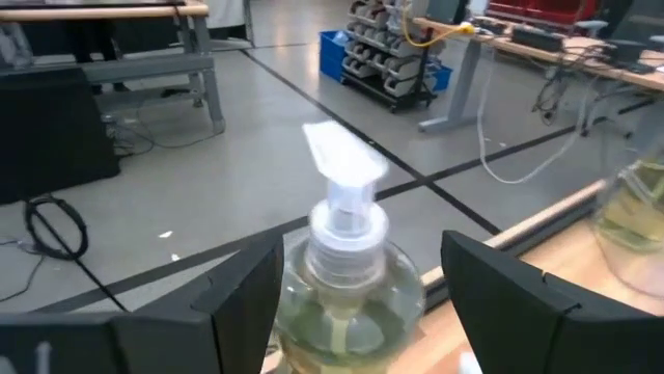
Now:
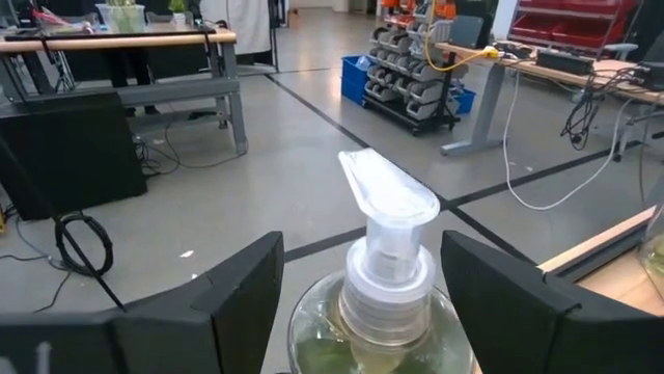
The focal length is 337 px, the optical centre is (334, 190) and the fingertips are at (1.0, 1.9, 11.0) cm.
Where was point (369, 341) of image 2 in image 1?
[333, 286]
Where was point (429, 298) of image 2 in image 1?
[383, 249]
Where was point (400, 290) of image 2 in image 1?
[357, 240]
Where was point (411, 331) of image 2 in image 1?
[368, 275]
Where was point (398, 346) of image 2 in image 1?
[358, 288]
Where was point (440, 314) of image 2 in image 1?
[394, 263]
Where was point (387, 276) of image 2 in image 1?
[345, 229]
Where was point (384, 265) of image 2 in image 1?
[343, 220]
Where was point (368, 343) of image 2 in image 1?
[332, 288]
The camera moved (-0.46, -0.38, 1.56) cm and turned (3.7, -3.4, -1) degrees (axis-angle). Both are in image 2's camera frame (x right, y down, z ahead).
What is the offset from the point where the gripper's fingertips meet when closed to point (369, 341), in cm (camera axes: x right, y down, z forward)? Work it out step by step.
Match in image 1: (333, 286)
Lens distortion: small
Corrected for the turn = (333, 286) rotated by (-3.7, 3.4, 1) degrees = (351, 310)
Disparity in y = 310 - 341 = -31 px
Pixels from centre = 310 - 190 = 120 px
Depth = (focal length * move down - pixels from centre * move ahead) / disparity = (337 * (-0.38) - 120 * 1.56) / (-31) = (-128.06 - 187.2) / (-31) = -315.26 / (-31) = 10.2 cm
Right of the camera = (x - centre x) * depth / focal length = (369 - 334) * 10.2 / 337 = 1.1 cm
Down from the camera = (y - centre y) * depth / focal length = (341 - 190) * 10.2 / 337 = 4.6 cm
From the fingertips = (right, down, depth) - fingertips = (1.1, 4.6, 10.2) - (1.0, 1.9, 11.0) = (0.1, 2.7, -0.8) cm
Would closing now pinch that exact spot? no
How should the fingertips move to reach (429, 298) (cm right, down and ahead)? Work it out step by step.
Match in image 1: (383, 249)
Lens distortion: small
Corrected for the turn = (383, 249) rotated by (-3.7, 3.4, 1) degrees = (403, 274)
Disparity in x = 403 - 429 = -26 px
Pixels from centre = 403 - 334 = 69 px
Depth = (focal length * move right - pixels from centre * move ahead) / disparity = (337 * (-0.46) - 69 * 1.56) / (-26) = (-155.02 - 107.64) / (-26) = -262.66 / (-26) = 10.1 cm
Right of the camera = (x - centre x) * depth / focal length = (429 - 334) * 10.1 / 337 = 2.8 cm
Down from the camera = (y - centre y) * depth / focal length = (298 - 190) * 10.1 / 337 = 3.2 cm
From the fingertips = (right, down, depth) - fingertips = (2.8, 3.2, 10.1) - (1.0, 1.9, 11.0) = (1.8, 1.3, -0.9) cm
Would closing now pinch that exact spot? yes
